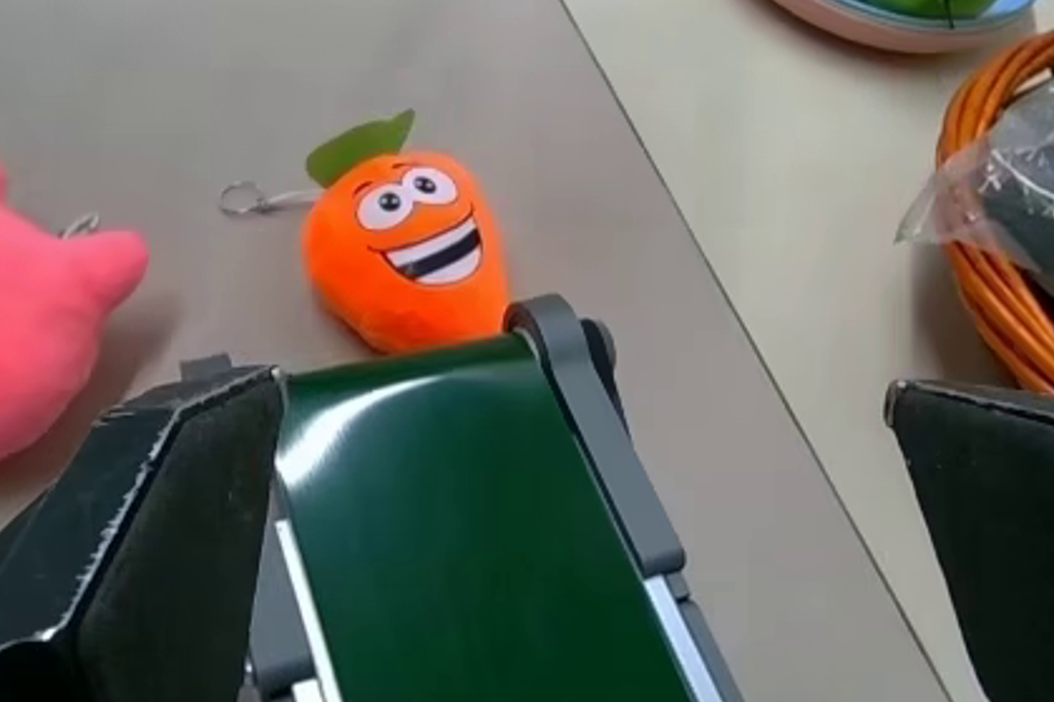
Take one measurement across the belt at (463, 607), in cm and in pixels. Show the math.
True size ~ 8.6 cm
Edges: (316, 649), (638, 559)
Apparent size = sqrt((638 - 316)**2 + (649 - 559)**2) = 334 px
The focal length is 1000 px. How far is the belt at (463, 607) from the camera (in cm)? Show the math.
Distance = focal length * true size / apparent size = 1000 * 8.6 / 334 = 25.7 cm
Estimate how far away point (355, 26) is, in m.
0.441
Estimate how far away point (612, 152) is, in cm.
43.9
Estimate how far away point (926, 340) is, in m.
0.404
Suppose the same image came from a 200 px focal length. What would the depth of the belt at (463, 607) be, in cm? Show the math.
Distance = focal length * true size / apparent size = 200 * 8.6 / 334 = 5.1 cm
